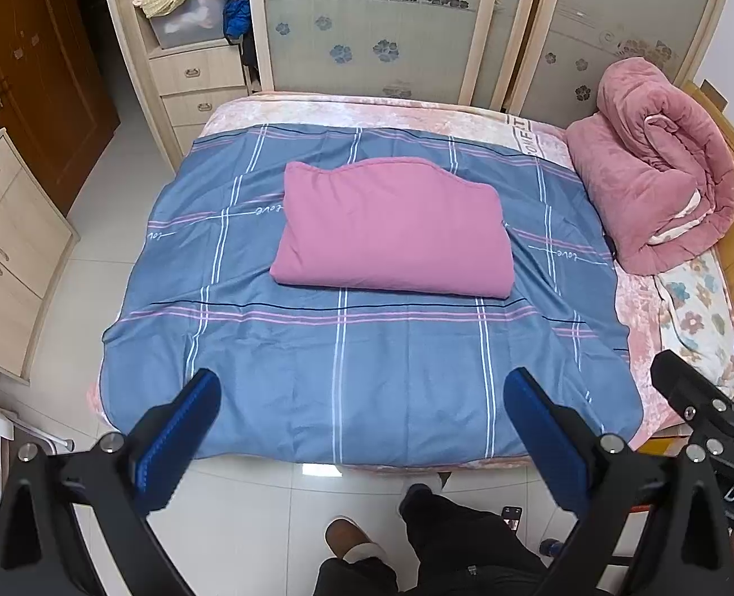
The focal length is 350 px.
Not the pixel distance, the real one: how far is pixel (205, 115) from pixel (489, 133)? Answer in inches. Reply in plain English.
The vector from pixel (205, 115) to pixel (489, 133) has a length of 48.1in.

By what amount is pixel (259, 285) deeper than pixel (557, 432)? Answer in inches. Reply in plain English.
Pixel (259, 285) is more remote from the camera than pixel (557, 432) by 25.4in.

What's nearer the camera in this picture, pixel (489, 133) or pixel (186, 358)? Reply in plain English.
Between pixel (489, 133) and pixel (186, 358), the one closer to the camera is pixel (186, 358).

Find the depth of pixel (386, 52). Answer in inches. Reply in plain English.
Pixel (386, 52) lies at roughly 39.6in from the camera.

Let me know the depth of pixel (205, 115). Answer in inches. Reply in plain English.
In camera coordinates, pixel (205, 115) has a depth of 51.0in.

